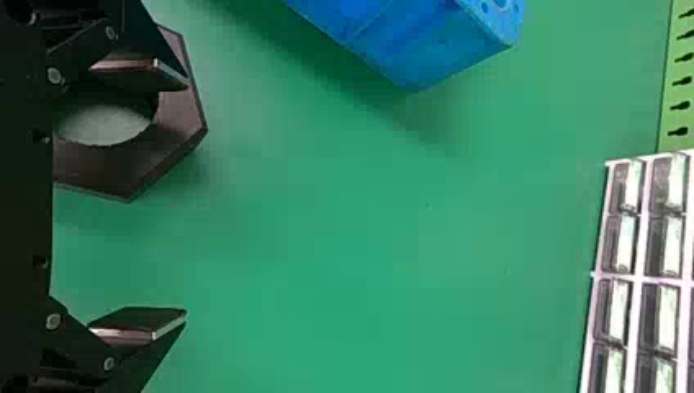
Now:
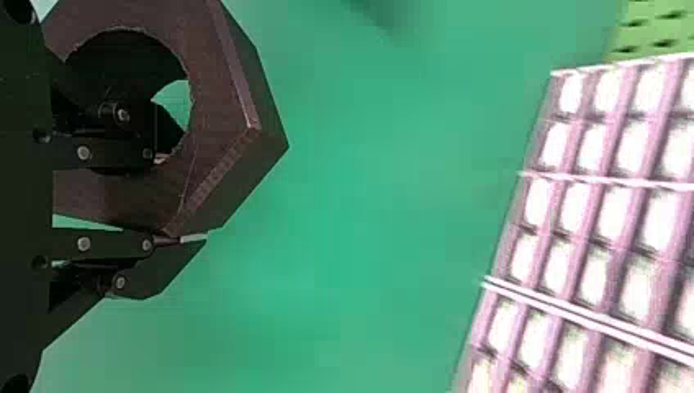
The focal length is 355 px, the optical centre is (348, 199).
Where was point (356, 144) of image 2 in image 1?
[409, 266]
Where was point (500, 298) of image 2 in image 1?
out of view
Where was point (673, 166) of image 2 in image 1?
out of view
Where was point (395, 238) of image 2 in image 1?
[459, 368]
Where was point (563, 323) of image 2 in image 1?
out of view
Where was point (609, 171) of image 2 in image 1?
out of view
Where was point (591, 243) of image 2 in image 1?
out of view
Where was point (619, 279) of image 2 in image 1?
out of view
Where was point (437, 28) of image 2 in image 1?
[483, 136]
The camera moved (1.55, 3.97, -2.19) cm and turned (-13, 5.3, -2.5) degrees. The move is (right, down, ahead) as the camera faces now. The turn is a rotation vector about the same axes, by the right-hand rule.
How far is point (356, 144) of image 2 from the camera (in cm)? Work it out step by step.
Same point in image 1: (409, 266)
Lens distortion: small
Without the rotation = (409, 266) rotated by (13, -5.3, 2.5) degrees = (374, 186)
Disparity in y = 186 − 144 = 42 px
Pixels from centre = 186 − 199 = -13 px
Depth = (focal length × move down − pixels from centre × move ahead) / disparity = (355 × 3.97 − (-13) × (-2.19)) / 42 = (1409.35 − 28.47) / 42 = 1380.88 / 42 = 32.9 cm
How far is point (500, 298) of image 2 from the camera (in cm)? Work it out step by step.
Same point in image 1: out of view, so can't triangulate
Estimated depth ≈ 47.7 cm
